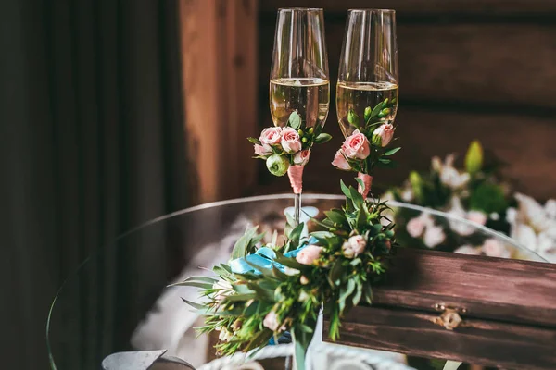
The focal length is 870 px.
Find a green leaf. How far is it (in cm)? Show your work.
Position in the image: (195, 279)
Edges: (168, 285), (217, 278)
Size in the image = √((217 - 168)² + (285 - 278)²) = 49 px
Physical size ≈ 4.9 cm
Distance = focal length × physical size / size in the image = 870 × 4.9 / 49 = 87.0 cm
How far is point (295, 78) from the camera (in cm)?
89.0
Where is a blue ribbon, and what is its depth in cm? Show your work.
Position in the image: (263, 260)
Edges: (231, 268), (317, 240)
Size in the image = √((317 - 231)² + (268 - 240)²) = 90 px
Physical size ≈ 8.7 cm
Distance = focal length × physical size / size in the image = 870 × 8.7 / 90 = 84.1 cm
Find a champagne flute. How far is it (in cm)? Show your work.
Position in the image: (299, 76)
Edges: (297, 222), (301, 9)
Size in the image = √((301 - 297)² + (222 - 9)²) = 213 px
Physical size ≈ 21.8 cm
Distance = focal length × physical size / size in the image = 870 × 21.8 / 213 = 89.0 cm
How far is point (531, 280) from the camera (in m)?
0.79
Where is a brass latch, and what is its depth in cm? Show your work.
Position in the image: (448, 316)
Edges: (435, 317), (466, 313)
Size in the image = √((466 - 435)² + (317 - 313)²) = 31 px
Physical size ≈ 2.8 cm
Distance = focal length × physical size / size in the image = 870 × 2.8 / 31 = 78.6 cm
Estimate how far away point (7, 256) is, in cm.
117.2
